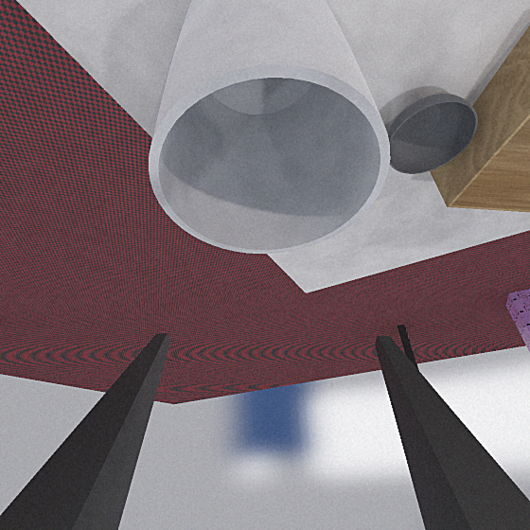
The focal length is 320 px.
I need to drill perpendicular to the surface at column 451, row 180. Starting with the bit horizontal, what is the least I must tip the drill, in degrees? 0
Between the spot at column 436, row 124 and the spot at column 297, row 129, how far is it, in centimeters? 15.5
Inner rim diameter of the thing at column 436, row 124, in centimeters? 7.8
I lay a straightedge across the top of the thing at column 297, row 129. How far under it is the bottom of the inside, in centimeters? 15.6
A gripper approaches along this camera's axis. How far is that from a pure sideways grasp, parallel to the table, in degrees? 33
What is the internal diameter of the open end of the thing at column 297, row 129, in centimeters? 11.8
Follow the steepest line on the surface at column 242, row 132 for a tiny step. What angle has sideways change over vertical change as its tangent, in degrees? 3
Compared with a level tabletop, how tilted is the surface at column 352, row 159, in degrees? 89
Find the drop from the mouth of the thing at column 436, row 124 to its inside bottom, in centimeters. 3.1
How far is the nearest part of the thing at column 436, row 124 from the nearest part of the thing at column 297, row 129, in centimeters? 7.4
